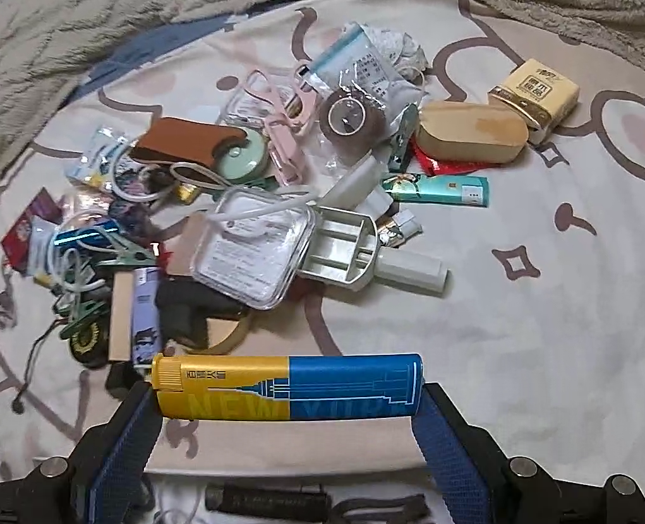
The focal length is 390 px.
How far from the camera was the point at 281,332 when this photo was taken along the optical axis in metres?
0.26

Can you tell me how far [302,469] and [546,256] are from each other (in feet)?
0.69

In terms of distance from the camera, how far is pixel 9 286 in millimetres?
333

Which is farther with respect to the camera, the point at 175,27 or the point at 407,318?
the point at 175,27

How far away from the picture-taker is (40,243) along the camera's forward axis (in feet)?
1.02

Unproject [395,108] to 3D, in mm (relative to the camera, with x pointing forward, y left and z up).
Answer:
(267, -55, 113)

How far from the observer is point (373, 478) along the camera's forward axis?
0.20 m

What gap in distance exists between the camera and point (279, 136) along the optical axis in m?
0.28

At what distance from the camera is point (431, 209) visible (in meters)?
0.27

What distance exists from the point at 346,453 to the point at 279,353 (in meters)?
0.08

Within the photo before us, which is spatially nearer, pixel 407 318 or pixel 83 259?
pixel 407 318

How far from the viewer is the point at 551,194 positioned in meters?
0.25

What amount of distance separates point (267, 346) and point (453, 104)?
217 mm

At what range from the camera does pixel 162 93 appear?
38.3 cm

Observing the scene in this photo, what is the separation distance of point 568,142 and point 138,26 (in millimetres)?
566

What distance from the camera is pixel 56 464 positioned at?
61mm

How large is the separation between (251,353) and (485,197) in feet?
0.64

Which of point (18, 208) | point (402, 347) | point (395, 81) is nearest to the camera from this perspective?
point (402, 347)

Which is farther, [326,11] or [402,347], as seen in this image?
[326,11]

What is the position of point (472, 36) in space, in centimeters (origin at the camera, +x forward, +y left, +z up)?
(31.1, -14.8, 21.7)

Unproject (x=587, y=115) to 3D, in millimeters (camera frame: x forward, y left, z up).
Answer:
(258, -227, 126)

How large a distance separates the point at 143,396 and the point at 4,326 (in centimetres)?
36.9

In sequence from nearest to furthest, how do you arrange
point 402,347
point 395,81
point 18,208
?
point 402,347 < point 395,81 < point 18,208
